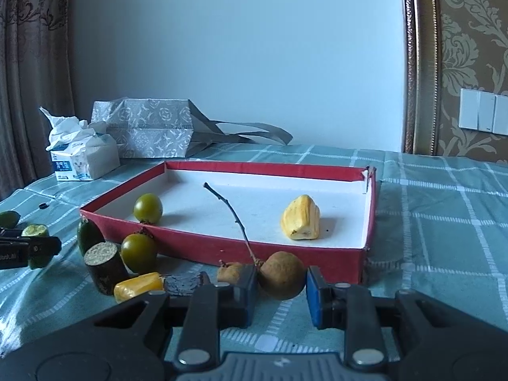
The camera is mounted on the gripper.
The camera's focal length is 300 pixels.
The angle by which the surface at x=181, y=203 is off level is 1 deg.
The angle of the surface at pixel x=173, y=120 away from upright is 3 deg.
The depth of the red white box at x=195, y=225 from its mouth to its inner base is 3.3 centimeters.
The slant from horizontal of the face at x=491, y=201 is 0 deg.
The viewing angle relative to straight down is 67 deg.
